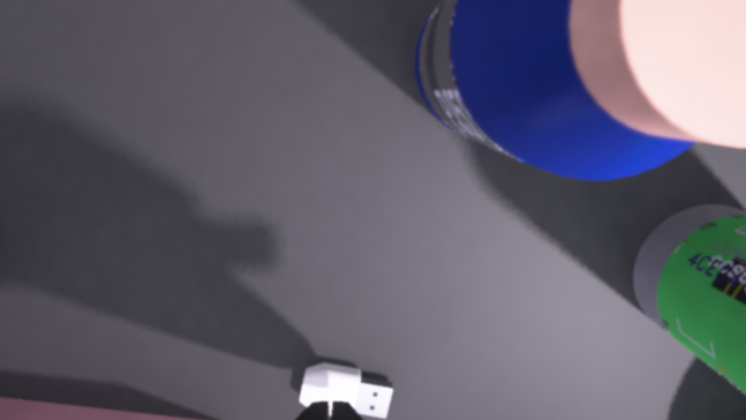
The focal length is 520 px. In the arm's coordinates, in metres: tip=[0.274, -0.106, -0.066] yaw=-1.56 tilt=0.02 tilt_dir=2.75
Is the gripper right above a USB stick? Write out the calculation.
USB stick: at (346, 388)
Spot straight below the gripper: (332, 390)
Error right in the image ≈ 0.004 m
Error up in the image ≈ 0.001 m
Image right, in the arm's axes = (cos(yaw), sin(yaw)) = (cos(-1.56), sin(-1.56)) = (0.011, -1.000)
Image up, in the arm's axes = (-sin(yaw), cos(yaw)) = (1.000, 0.011)
Move = error right × image right + error up × image up = 0.004 × (0.011, -1.000) + 0.001 × (1.000, 0.011) = (0.001, -0.004) m
New position = tip + move = (0.274, -0.106) + (0.001, -0.004) = (0.275, -0.110) m
Length of the move = √(0.001² + (-0.004)²) = 0.004 m
Lined up (within 0.02 m)? 0.004 < 0.02, so yes
